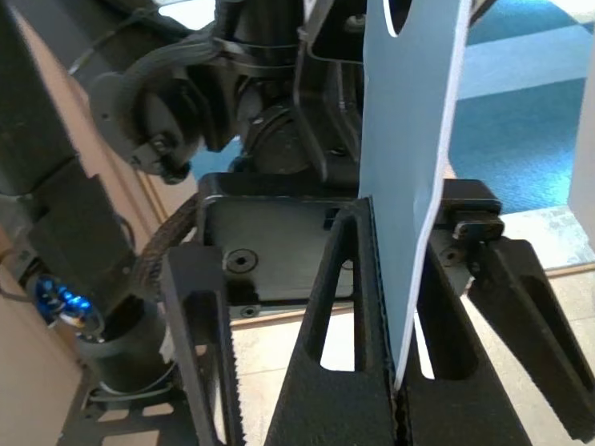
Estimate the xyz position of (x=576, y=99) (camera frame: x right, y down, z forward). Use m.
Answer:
(0.942, -0.416, 1.703)

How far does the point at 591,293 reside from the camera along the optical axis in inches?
43.31

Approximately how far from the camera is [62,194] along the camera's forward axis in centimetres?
39.9

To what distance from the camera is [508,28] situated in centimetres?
224.7

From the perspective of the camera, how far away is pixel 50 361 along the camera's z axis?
3.361ft

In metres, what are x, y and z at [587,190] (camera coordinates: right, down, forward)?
(0.672, -0.075, 1.163)

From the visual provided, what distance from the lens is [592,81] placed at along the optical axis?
1.079 metres

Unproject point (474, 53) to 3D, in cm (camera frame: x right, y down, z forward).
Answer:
(74.1, -71.0, 215.1)

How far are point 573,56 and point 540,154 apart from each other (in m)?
0.662

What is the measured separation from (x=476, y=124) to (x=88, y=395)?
154.5 centimetres

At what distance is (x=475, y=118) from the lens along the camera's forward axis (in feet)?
5.762

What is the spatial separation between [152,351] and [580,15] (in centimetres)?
237.1

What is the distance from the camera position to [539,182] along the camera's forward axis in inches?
56.15

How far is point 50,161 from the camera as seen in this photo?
1.268 ft

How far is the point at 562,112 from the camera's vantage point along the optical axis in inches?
65.51
